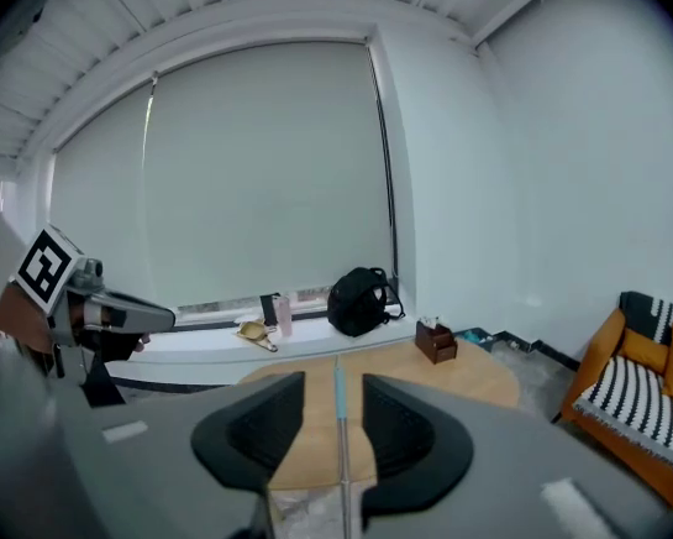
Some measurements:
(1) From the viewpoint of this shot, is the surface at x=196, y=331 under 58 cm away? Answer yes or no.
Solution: No.
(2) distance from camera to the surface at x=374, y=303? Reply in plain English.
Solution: That's 99.6 cm.
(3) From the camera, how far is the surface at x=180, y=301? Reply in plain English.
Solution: It's about 107.2 cm away.
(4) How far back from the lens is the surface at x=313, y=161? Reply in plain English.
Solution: Maybe 108.4 cm.
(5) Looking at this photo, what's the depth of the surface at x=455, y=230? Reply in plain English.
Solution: I'd estimate 101.8 cm.
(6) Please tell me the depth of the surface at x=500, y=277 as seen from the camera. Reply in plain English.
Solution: I'd estimate 111.3 cm.
